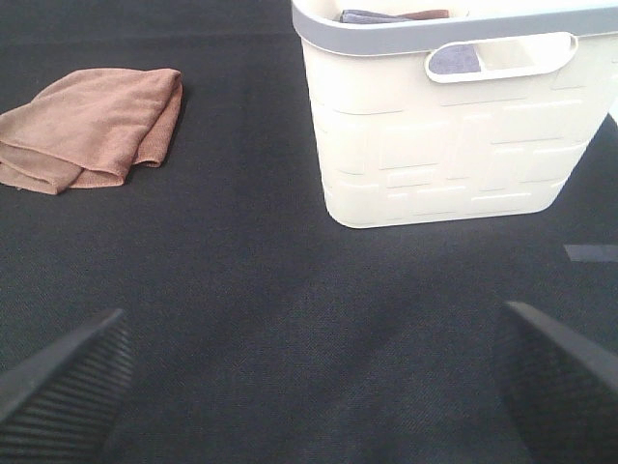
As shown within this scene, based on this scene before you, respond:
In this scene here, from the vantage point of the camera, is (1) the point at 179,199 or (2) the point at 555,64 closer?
(2) the point at 555,64

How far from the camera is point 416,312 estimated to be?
0.371 metres

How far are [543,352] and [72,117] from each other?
0.491m

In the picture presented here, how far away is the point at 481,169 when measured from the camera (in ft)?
1.227

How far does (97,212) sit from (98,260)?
55 millimetres

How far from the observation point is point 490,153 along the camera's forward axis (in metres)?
0.360

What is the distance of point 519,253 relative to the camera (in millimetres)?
403

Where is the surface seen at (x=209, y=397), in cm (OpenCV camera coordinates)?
(-6.9, 12.5, 33.3)

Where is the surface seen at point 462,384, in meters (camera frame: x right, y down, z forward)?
(0.105, 0.116, 0.335)

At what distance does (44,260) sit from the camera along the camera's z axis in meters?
0.408

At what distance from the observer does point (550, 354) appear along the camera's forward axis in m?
0.086

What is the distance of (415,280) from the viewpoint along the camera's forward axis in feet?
1.275

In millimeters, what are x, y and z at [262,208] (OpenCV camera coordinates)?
(-43, -6, 439)

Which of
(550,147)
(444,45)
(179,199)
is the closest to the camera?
(444,45)

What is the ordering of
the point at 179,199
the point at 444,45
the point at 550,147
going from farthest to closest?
the point at 179,199
the point at 550,147
the point at 444,45

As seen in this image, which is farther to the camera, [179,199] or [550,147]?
[179,199]

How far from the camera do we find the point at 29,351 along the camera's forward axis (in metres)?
0.357

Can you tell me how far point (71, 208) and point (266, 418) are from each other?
26.3 centimetres

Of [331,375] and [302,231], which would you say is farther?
[302,231]

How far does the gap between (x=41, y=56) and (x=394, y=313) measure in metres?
0.526

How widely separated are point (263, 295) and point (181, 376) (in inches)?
3.29

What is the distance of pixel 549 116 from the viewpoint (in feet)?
1.101

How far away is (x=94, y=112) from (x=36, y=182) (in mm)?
85
